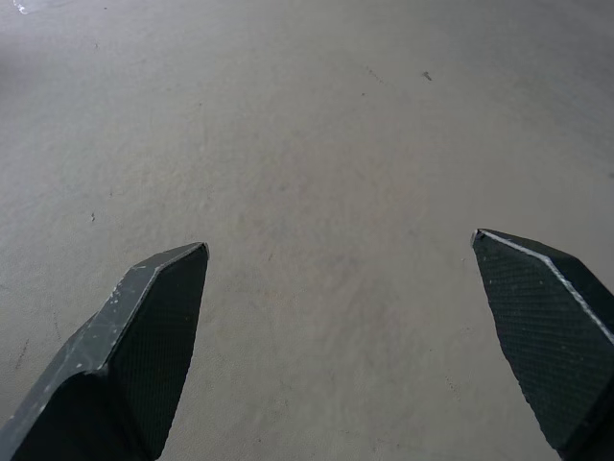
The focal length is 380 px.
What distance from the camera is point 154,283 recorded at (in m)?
0.07

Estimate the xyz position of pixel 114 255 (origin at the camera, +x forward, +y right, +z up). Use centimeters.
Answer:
(13.7, -7.0, -0.9)

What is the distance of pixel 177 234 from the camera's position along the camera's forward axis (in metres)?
0.15

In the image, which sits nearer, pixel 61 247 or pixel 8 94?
pixel 61 247

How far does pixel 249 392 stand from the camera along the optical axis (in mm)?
121

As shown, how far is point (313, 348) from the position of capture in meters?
0.13

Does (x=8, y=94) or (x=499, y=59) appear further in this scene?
(x=499, y=59)

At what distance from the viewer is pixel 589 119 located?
9.40 inches

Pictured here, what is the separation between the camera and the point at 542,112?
0.23 m

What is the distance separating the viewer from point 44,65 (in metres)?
0.18

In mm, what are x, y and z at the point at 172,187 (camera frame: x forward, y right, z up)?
(157, -56, 18)

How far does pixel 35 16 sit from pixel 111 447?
23.2 centimetres

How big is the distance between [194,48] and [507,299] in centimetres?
20.1

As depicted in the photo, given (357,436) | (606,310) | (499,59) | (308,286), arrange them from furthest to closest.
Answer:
1. (499,59)
2. (308,286)
3. (357,436)
4. (606,310)

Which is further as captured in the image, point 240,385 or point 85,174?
point 85,174

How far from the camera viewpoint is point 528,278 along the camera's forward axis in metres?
0.08

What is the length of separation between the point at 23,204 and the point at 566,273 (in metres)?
0.17

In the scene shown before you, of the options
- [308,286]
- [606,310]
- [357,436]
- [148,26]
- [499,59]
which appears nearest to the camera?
[606,310]

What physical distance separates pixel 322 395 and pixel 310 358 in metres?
0.01

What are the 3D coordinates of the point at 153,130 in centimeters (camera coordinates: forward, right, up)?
(17.2, -7.1, 4.6)

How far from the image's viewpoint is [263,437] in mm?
115

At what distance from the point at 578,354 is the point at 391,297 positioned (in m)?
0.09

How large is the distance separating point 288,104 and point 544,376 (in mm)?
166
